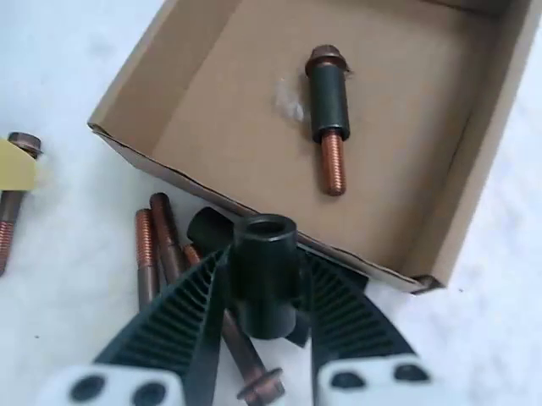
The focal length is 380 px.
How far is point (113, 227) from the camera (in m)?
0.199
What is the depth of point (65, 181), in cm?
20.9
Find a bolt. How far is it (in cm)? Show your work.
Location: (326, 67)
Opposite edges: (326, 45), (328, 194)
Span in the image = sqrt((328 - 326)^2 + (194 - 45)^2) = 149 px
True span: about 8.1 cm
Distance from the camera = focal length * true span / span in the image = 380 * 8.1 / 149 = 20.7 cm
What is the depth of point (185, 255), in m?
0.190
